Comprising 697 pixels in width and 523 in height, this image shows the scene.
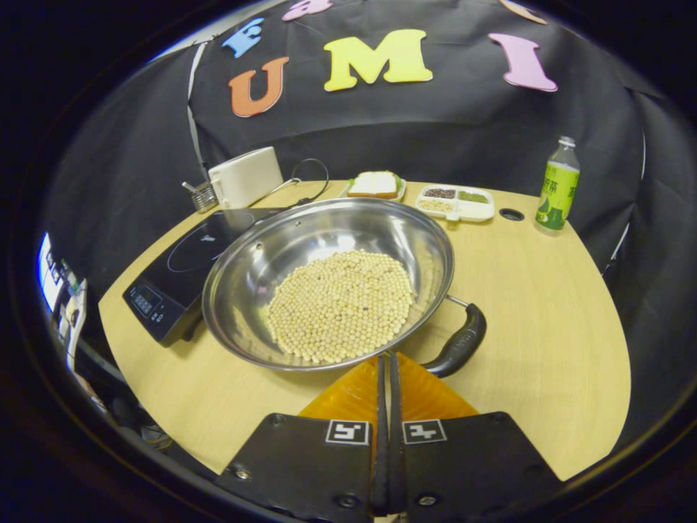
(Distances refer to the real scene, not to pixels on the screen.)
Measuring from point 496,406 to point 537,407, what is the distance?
0.043 m

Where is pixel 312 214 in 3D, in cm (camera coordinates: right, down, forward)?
(-5.7, -8.2, 35.4)

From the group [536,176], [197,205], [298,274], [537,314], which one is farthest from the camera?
[197,205]

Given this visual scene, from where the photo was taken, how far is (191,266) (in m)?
0.334

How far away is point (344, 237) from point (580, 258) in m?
0.391

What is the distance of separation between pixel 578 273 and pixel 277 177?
836 millimetres

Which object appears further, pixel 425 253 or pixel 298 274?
pixel 298 274

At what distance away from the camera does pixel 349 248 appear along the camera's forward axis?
1.109 feet

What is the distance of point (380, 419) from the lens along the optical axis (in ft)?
0.243

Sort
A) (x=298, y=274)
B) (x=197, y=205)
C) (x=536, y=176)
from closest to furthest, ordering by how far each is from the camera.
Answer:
(x=298, y=274)
(x=536, y=176)
(x=197, y=205)

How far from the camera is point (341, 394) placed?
0.317 ft

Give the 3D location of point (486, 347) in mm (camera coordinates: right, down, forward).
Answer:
(134, 98, 188)

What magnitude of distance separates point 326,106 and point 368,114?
0.159 metres

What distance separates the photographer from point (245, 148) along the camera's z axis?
801mm

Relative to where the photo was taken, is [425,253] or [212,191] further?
[212,191]

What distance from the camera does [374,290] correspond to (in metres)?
0.268

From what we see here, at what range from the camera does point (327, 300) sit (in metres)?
0.270

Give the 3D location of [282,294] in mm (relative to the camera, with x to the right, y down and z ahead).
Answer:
(-87, 47, 292)

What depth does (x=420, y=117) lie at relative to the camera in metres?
0.550

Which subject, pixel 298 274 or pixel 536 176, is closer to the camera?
pixel 298 274

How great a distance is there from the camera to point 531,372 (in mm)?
147

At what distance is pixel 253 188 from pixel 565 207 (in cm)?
76.0

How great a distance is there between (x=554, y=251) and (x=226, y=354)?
20.02 inches
